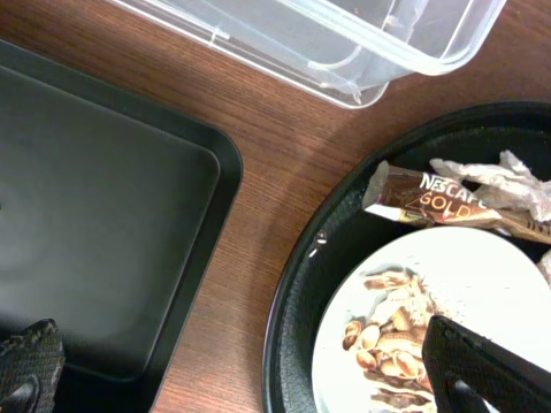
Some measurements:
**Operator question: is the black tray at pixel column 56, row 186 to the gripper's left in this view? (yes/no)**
Yes

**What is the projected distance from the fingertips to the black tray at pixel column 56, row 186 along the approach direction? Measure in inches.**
Around 5.8 inches

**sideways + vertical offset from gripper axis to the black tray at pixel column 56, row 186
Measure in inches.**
4.7 inches left, then 0.8 inches down

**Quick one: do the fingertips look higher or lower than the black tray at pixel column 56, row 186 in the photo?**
Lower

